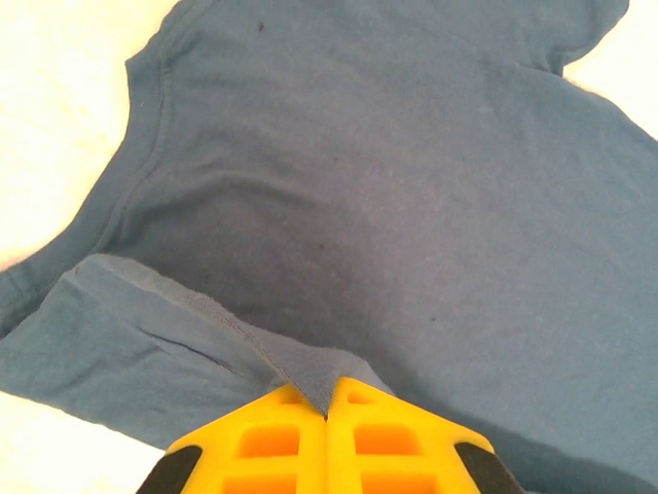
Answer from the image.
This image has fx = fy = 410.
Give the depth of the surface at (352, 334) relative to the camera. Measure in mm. 267 millimeters.
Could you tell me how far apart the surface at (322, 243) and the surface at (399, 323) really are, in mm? 76 millimeters.
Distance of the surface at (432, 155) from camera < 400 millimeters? Yes.
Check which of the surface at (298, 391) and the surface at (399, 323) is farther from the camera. The surface at (399, 323).
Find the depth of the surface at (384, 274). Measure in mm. 272 millimeters.
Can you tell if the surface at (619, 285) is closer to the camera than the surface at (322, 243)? No.
